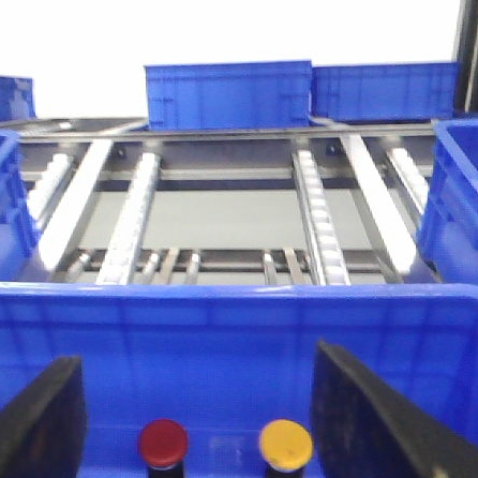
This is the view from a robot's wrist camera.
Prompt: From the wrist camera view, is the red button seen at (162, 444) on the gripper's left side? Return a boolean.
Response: True

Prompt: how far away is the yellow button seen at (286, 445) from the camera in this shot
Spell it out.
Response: Thirty-nine centimetres.

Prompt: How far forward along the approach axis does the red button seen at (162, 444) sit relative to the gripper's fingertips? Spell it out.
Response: Twenty-two centimetres.

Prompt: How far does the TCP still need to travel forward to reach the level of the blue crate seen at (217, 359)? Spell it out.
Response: Twenty-eight centimetres.

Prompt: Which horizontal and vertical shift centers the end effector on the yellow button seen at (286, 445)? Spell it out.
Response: Right: seven centimetres, down: twenty centimetres.

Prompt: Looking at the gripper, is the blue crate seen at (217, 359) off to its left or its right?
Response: Right.

